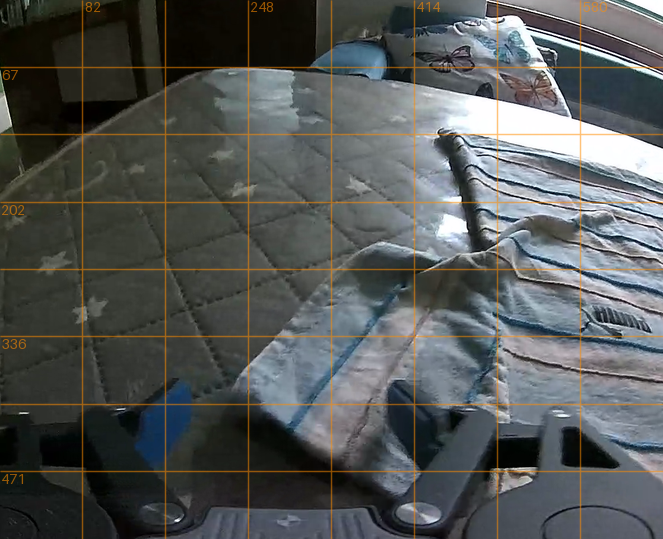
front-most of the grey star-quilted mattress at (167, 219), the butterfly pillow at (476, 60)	grey star-quilted mattress
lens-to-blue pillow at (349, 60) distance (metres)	1.32
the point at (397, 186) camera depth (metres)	0.35
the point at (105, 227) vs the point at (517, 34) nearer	point at (105, 227)
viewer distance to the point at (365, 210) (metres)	0.32
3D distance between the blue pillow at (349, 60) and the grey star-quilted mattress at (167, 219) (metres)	1.22
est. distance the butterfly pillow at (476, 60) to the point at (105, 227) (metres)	1.53
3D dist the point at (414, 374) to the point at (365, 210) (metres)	0.15
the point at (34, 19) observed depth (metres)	1.66
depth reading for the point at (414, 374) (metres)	0.20
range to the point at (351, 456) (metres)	0.16
